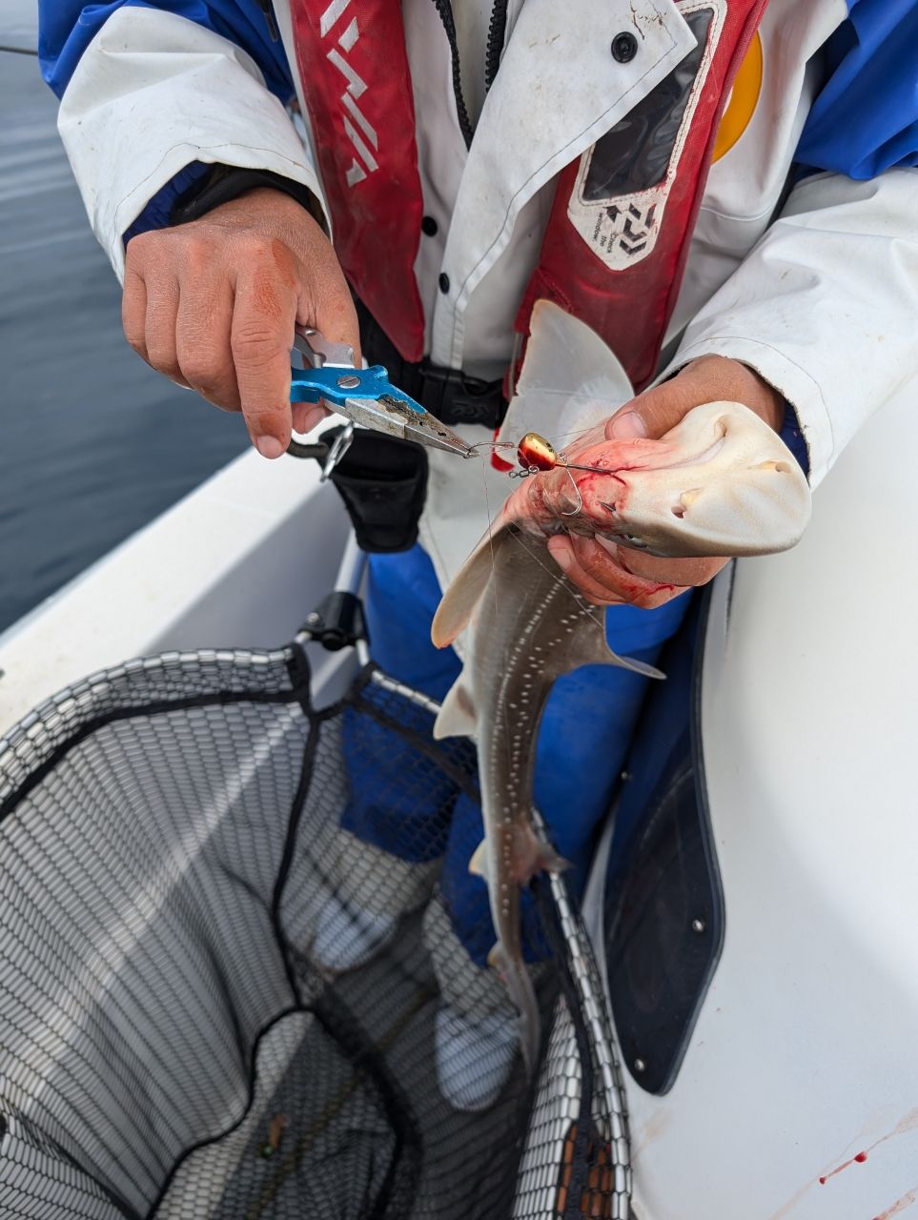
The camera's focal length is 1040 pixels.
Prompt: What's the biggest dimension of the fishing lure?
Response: 4.9 centimeters

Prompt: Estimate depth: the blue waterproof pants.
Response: 86.9 centimeters

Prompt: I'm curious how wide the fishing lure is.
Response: 1.5 centimeters

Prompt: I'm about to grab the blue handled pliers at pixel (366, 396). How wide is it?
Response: 5.3 centimeters

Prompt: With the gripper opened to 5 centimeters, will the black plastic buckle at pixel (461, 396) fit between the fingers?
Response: yes

